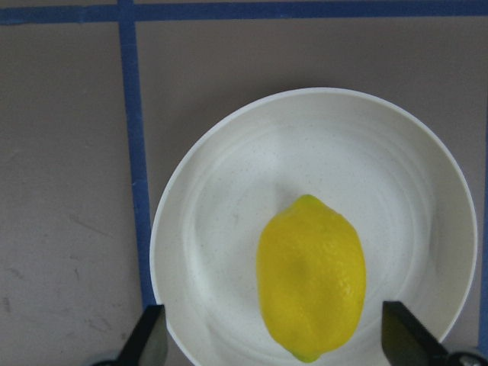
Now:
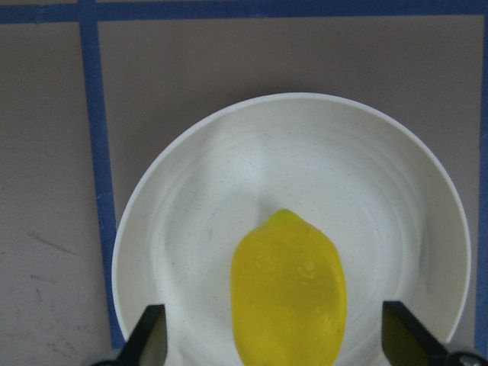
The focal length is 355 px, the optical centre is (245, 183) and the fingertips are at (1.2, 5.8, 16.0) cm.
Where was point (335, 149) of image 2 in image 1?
[353, 140]
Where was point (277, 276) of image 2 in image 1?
[304, 253]
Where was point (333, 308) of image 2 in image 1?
[354, 281]
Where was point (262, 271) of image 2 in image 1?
[290, 248]
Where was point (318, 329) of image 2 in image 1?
[341, 301]
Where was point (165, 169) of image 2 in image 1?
[197, 158]
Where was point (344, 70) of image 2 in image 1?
[361, 67]
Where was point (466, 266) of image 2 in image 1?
[473, 249]
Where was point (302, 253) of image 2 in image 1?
[326, 232]
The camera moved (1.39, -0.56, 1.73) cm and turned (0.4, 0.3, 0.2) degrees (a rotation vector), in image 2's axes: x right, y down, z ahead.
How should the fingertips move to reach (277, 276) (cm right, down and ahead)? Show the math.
Same point in image 1: (304, 253)
Lens distortion: small
Corrected for the turn = (304, 253) rotated by (-0.4, -0.3, -0.2) degrees = (302, 255)
Parallax in x = 302 - 277 = 25 px
Pixels from centre = 302 - 245 = 57 px
Depth = (focal length · move right - pixels from centre · move ahead) / parallax = (355 · 1.39 - 57 · 1.73) / 25 = (493.45 - 98.61) / 25 = 394.84 / 25 = 15.8 cm
Right of the camera = (x - centre x) · depth / focal length = (277 - 245) · 15.8 / 355 = 1.4 cm
Down from the camera = (y - centre y) · depth / focal length = (276 - 183) · 15.8 / 355 = 4.1 cm
Offset = (right, down, depth) - fingertips = (1.4, 4.1, 15.8) - (1.2, 5.8, 16.0) = (0.2, -1.7, -0.2) cm
If I closed now, would that point be between the fingertips? maybe
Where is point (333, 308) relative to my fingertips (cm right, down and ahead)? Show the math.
Same point in image 1: (354, 281)
Lens distortion: small
Corrected for the turn = (354, 281) rotated by (-0.4, -0.3, -0.2) degrees = (353, 283)
Parallax in y = 283 - 308 = -25 px
Pixels from centre = 283 - 183 = 100 px
Depth = (focal length · move down - pixels from centre · move ahead) / parallax = (355 · (-0.56) - 100 · 1.73) / (-25) = (-198.8 - 173) / (-25) = -371.8 / (-25) = 14.9 cm
Right of the camera = (x - centre x) · depth / focal length = (333 - 245) · 14.9 / 355 = 3.7 cm
Down from the camera = (y - centre y) · depth / focal length = (308 - 183) · 14.9 / 355 = 5.2 cm
Offset = (right, down, depth) - fingertips = (3.7, 5.2, 14.9) - (1.2, 5.8, 16.0) = (2.5, -0.6, -1.1) cm
If I closed now, would that point be between the fingertips? maybe
